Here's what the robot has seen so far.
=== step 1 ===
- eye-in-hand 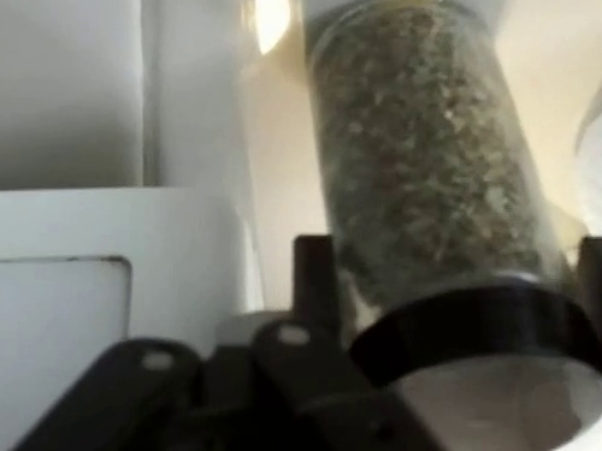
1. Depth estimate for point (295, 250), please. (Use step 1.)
158 mm
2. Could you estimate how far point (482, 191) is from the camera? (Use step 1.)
157 mm
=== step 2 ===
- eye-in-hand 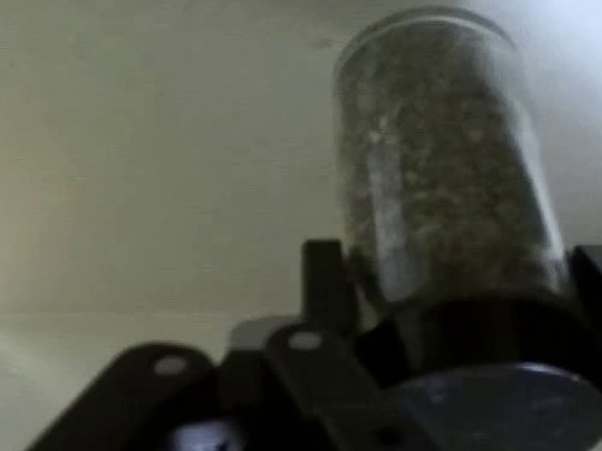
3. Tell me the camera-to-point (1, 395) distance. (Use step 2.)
498 mm
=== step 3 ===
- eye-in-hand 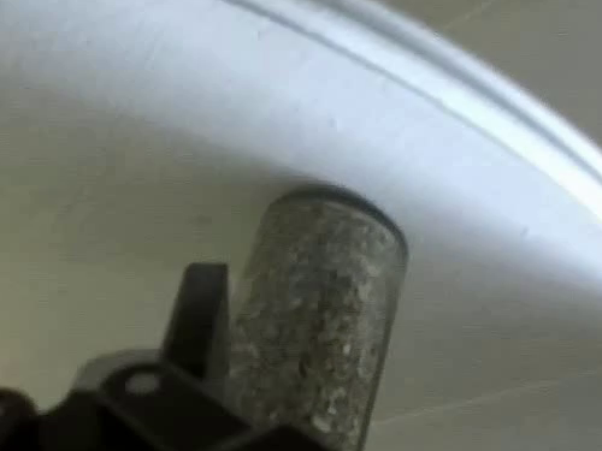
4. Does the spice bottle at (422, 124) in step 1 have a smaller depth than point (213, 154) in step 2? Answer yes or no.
yes
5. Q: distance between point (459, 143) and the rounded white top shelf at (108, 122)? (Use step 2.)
213 mm
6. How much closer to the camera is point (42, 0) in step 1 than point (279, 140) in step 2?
112 mm
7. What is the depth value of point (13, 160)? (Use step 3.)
274 mm
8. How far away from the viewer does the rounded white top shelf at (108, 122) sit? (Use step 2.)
346 mm
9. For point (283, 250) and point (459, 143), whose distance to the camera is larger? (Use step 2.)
point (283, 250)
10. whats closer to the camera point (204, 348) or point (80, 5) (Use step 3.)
point (204, 348)
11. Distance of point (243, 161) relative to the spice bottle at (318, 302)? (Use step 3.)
50 mm
